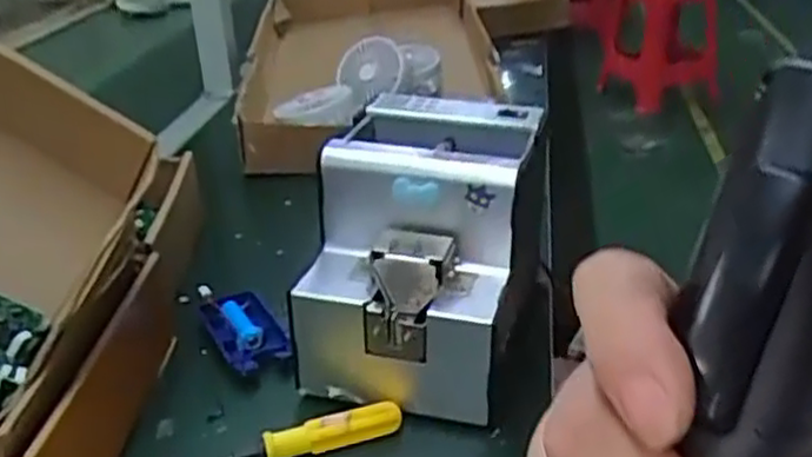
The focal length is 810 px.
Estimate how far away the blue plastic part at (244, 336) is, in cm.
56.6
